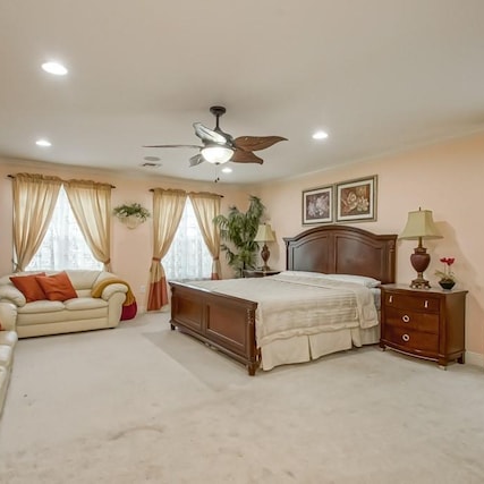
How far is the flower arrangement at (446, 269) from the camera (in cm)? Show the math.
Endpoints: (445, 256), (445, 280)
True span ≈ 27.9 cm
Span in pixels = 280 − 256 = 24 px
Focal length ≈ 360 px
Depth = focal length × true span / span in pixels = 360 × 27.9 / 24 = 418.5 cm
